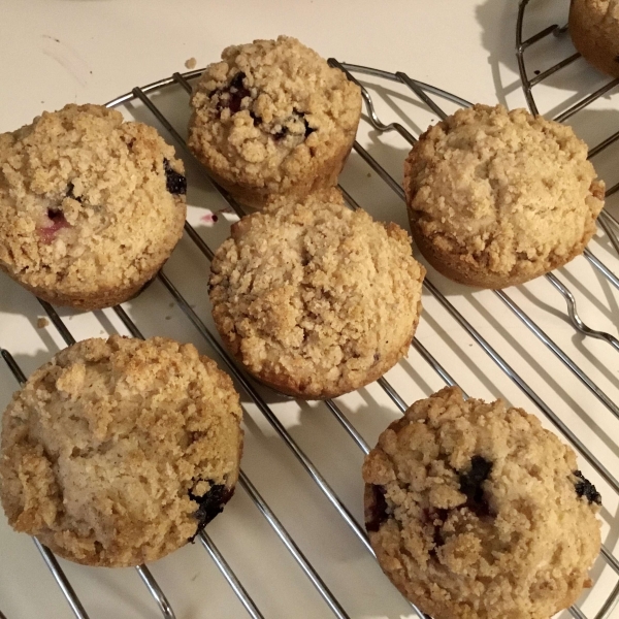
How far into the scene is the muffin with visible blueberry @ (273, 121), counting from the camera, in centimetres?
34.8 centimetres
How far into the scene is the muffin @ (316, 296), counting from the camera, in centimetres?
31.4 centimetres
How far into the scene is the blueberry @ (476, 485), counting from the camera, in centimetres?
29.6 centimetres
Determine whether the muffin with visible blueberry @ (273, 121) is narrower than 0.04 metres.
no
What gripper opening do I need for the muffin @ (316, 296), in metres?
0.071 metres
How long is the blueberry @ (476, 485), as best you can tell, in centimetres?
1.8 centimetres
